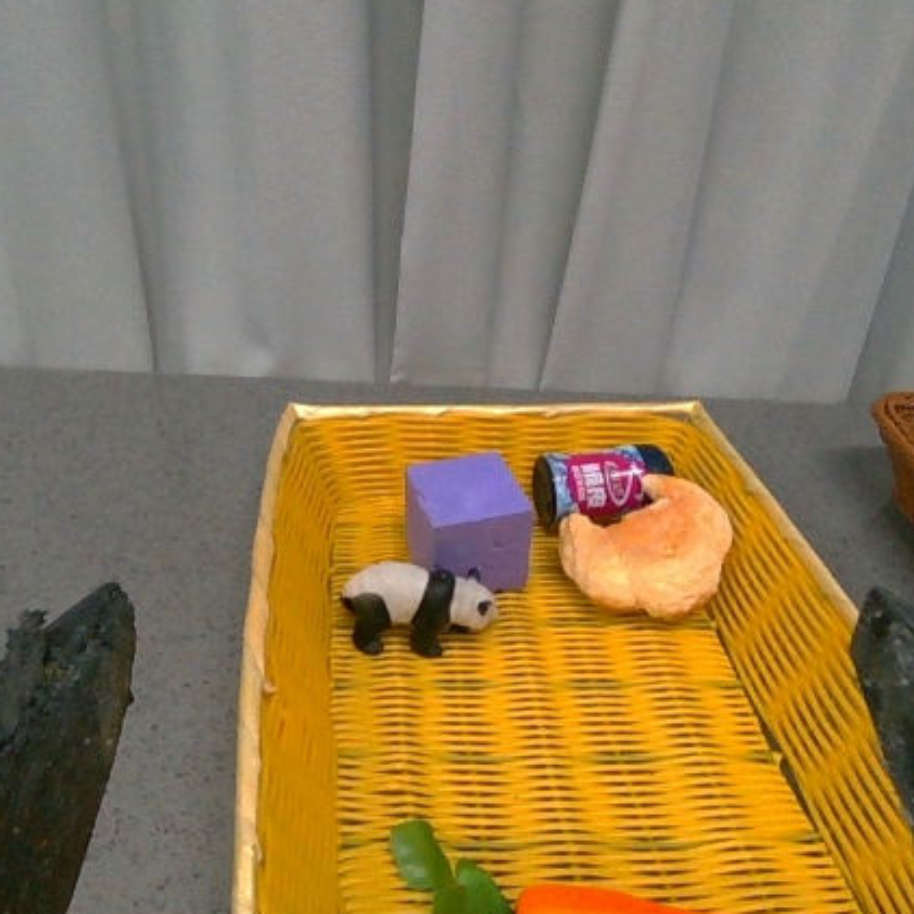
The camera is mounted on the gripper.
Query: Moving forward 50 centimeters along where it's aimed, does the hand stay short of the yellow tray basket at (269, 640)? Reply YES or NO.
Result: NO
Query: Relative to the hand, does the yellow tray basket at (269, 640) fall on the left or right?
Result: left
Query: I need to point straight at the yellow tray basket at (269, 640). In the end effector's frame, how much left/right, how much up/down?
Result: 7.0 centimeters left and 19.4 centimeters down
